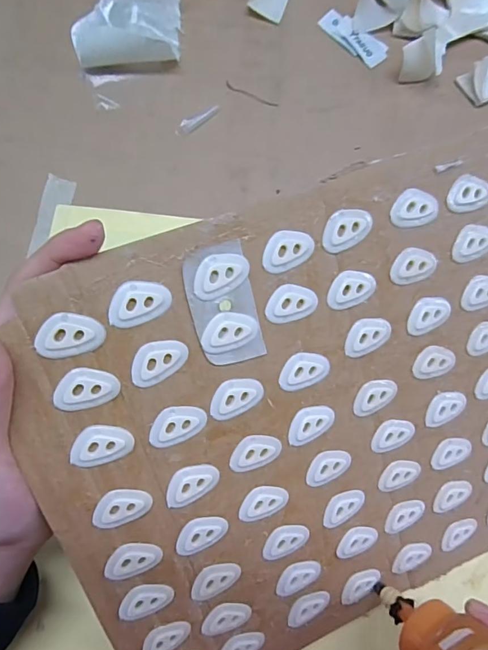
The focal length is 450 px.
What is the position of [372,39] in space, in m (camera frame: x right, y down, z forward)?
(0.107, -0.237, 0.392)

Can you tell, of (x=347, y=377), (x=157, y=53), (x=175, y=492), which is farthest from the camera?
(x=157, y=53)

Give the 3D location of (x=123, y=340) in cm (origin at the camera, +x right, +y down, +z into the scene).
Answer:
(-5.1, 0.7, 18.6)

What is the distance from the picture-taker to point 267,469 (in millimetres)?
216

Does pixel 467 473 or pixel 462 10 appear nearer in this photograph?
pixel 467 473

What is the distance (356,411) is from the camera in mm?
228

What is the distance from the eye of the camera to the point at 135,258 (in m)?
0.18

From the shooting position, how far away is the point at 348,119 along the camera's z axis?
0.37 m

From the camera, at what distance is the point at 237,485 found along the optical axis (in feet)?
0.69

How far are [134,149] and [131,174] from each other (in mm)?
24

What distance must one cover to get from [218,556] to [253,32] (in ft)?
1.32

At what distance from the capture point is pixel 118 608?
0.20 m

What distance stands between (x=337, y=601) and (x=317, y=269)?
187 millimetres

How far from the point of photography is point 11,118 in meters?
0.37

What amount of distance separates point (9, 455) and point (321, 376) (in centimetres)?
14.2

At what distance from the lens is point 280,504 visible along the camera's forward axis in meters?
0.22

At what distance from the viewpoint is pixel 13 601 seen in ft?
0.74

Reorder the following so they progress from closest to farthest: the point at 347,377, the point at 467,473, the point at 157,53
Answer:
the point at 347,377
the point at 467,473
the point at 157,53

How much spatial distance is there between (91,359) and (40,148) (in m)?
0.26

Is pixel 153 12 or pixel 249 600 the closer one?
pixel 249 600

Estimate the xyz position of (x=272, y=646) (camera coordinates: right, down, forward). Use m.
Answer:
(0.016, 0.178, 0.235)

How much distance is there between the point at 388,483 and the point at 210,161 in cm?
26.7

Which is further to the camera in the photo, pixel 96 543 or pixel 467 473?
pixel 467 473
